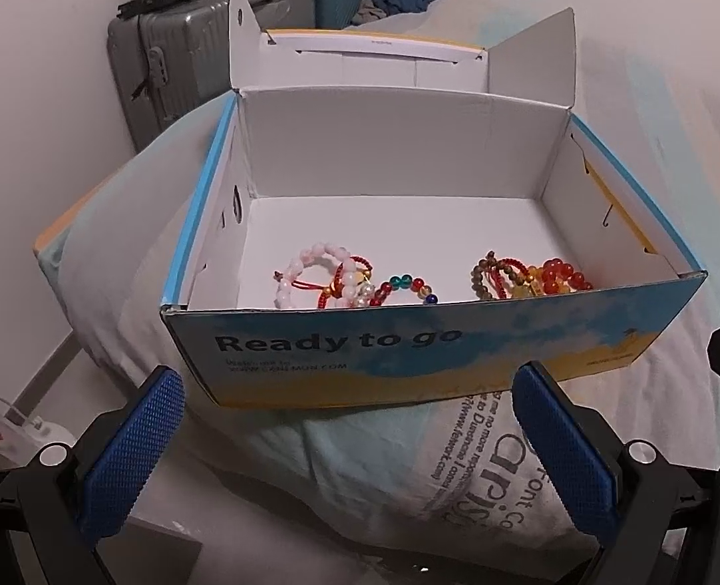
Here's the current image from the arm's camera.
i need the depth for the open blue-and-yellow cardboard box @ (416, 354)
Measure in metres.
It's about 0.222 metres away.

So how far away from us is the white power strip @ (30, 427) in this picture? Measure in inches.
Depth: 25.7 inches.

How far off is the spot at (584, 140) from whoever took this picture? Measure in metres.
Its depth is about 0.335 metres.

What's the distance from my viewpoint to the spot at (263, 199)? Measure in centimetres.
Its depth is about 40.1 centimetres.

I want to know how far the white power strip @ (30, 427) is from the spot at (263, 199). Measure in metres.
approx 0.789 metres

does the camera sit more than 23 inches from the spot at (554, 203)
No

